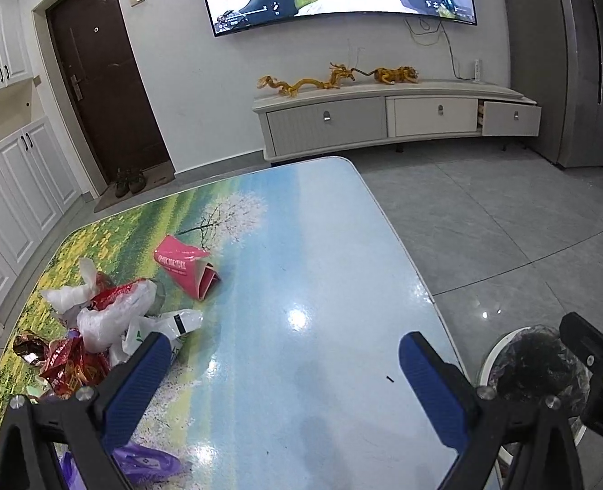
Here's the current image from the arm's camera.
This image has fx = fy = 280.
(1) Would you say the pink carton at (x=190, y=269) sits under 9.6 cm away from the camera? Answer in JSON.
Solution: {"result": false}
(2) Estimate the camera's range to the purple bag at (x=140, y=465). I need it in cm. Answer in JSON.
Solution: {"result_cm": 12.1}
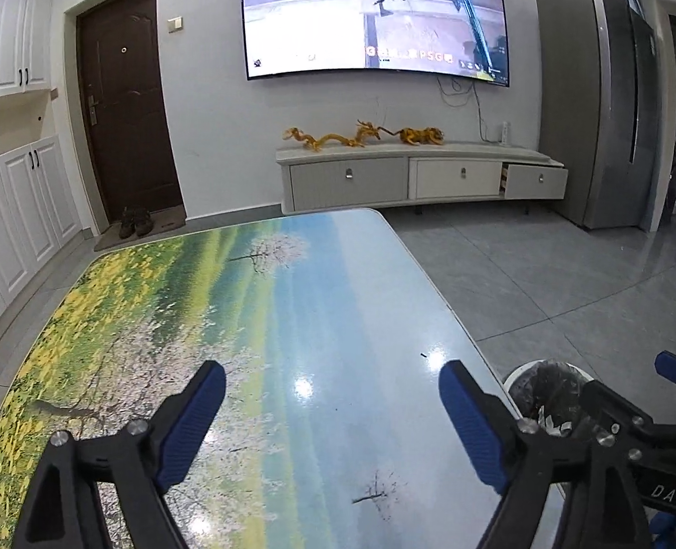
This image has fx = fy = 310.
(3) Would you say the black plastic bag at (x=549, y=391) sits under 80 cm away from the camera? Answer in JSON.
Solution: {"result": true}
(4) Estimate the camera's range to the meadow-and-sky landscape at (x=177, y=291). I need it in cm. Answer in JSON.
Solution: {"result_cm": 37.3}
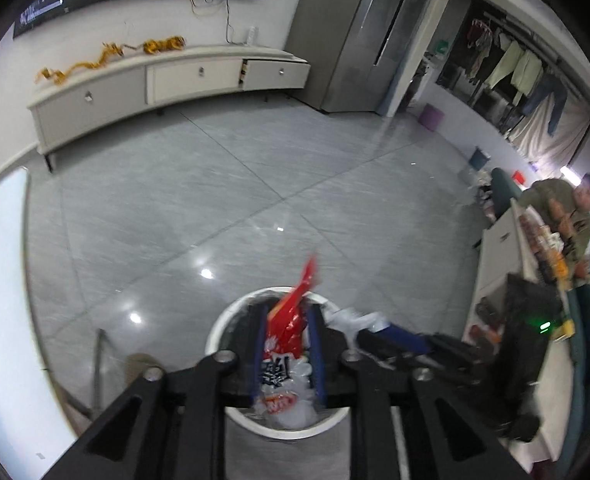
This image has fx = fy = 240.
(5) Would you say the surface at (x=113, y=161) sits under 50 cm away from the camera? Answer in JSON.
Solution: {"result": false}
(6) Estimate the camera's range to the surface at (x=282, y=267). I need it in cm. Answer in JSON.
Solution: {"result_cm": 72.3}
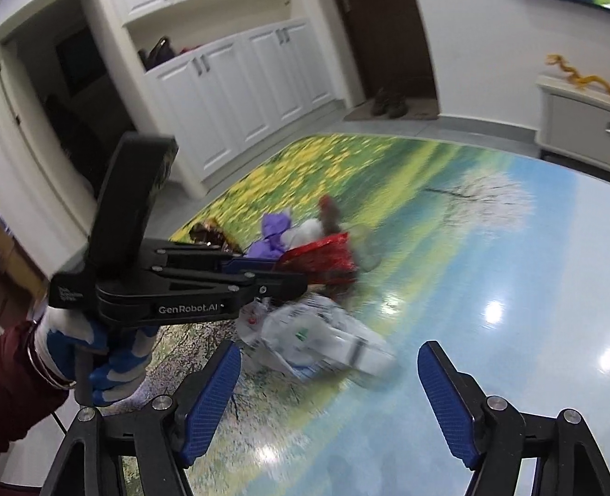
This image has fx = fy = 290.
(7) Would you say the white bag at (x=318, y=334) sits under 40 cm away from the camera? Answer in JSON.
Solution: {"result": true}
(8) Estimate the camera's range to the red wrapper at (x=323, y=255). I need it in cm. Answer in JSON.
Solution: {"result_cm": 20.5}
